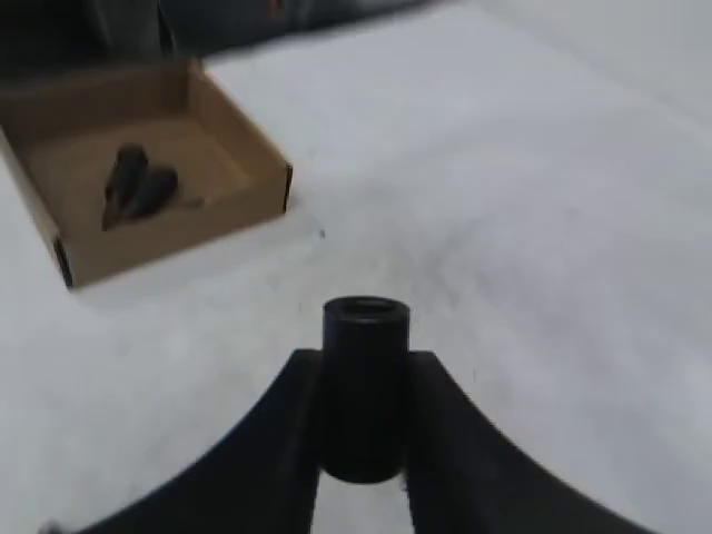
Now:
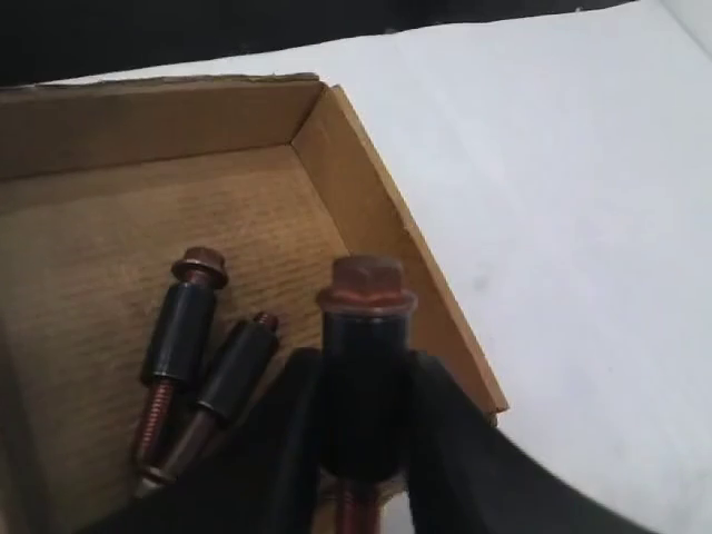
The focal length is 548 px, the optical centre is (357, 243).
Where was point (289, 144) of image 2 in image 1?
[184, 111]
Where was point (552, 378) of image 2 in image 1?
[361, 189]
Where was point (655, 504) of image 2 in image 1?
[435, 234]
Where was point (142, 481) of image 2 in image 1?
[106, 220]
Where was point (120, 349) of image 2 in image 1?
[95, 190]
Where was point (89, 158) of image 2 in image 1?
[71, 122]
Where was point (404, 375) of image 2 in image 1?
on the gripper
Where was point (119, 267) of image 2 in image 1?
[92, 164]
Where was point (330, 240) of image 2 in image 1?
[211, 145]
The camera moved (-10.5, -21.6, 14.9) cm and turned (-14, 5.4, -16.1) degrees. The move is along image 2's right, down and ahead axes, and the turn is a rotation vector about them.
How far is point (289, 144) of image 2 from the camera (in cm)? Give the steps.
Same point in image 1: (184, 111)
Lens distortion: small
Corrected for the turn = (184, 111) rotated by (14, -5.4, 16.1) degrees = (174, -108)
Disparity in y = -108 - 144 = -252 px
Pixels from centre = -108 - 243 = -351 px
Depth = (focal length × move down - pixels from centre × move ahead) / disparity = (548 × (-21.6) - (-351) × 14.9) / (-252) = (-11836.8 - (-5229.9)) / (-252) = -6606.9 / (-252) = 26.2 cm
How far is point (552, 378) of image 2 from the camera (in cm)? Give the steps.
Same point in image 1: (361, 189)
Lens distortion: small
Corrected for the turn = (361, 189) rotated by (14, -5.4, 16.1) degrees = (344, 45)
Disparity in y = 45 - 378 = -333 px
Pixels from centre = 45 - 243 = -198 px
Depth = (focal length × move down - pixels from centre × move ahead) / disparity = (548 × (-21.6) - (-198) × 14.9) / (-333) = (-11836.8 - (-2950.2)) / (-333) = -8886.6 / (-333) = 26.7 cm
